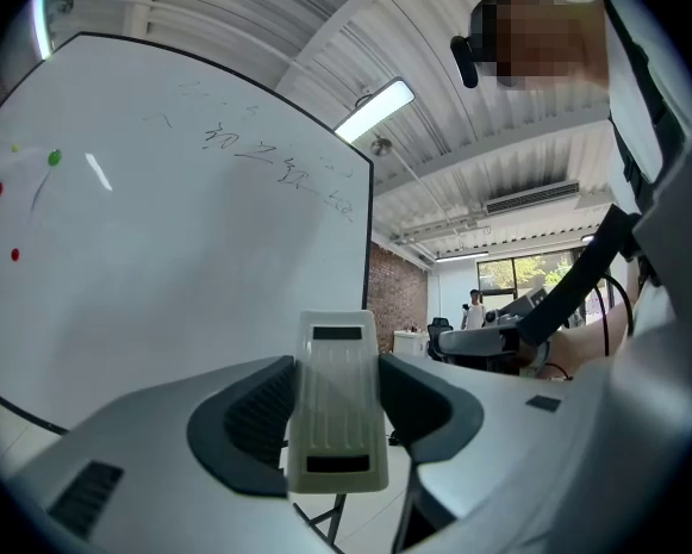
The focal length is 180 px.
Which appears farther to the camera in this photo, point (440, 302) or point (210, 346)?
point (440, 302)

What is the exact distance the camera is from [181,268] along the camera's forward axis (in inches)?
8.76

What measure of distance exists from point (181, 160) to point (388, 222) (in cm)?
350.9

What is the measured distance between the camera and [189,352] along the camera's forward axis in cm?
22.2

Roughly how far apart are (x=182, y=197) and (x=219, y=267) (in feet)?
0.459

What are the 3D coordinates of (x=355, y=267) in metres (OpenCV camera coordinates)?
(0.028, -0.028, 0.529)

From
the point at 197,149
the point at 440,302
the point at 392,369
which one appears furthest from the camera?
the point at 440,302

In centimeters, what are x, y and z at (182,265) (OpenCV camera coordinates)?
(-25.9, -1.5, 22.4)

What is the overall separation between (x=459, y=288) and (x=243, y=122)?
16.877ft

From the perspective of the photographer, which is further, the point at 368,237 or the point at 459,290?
the point at 459,290

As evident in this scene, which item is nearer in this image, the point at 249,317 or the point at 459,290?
the point at 249,317

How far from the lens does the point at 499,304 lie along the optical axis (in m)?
3.631

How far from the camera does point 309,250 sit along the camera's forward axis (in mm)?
411

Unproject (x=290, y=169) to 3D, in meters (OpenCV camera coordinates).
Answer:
(-0.135, -0.259, 0.378)

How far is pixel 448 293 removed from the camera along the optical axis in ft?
14.573

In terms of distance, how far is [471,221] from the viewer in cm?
263.1

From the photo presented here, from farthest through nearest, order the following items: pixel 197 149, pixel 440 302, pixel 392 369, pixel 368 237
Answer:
pixel 440 302 > pixel 368 237 > pixel 197 149 > pixel 392 369

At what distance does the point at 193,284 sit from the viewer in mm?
236

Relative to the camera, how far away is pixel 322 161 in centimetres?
45.6

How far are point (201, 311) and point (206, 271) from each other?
0.222 feet

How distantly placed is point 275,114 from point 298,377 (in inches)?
22.13

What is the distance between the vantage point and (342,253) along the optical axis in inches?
19.41

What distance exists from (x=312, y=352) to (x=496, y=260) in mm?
5279
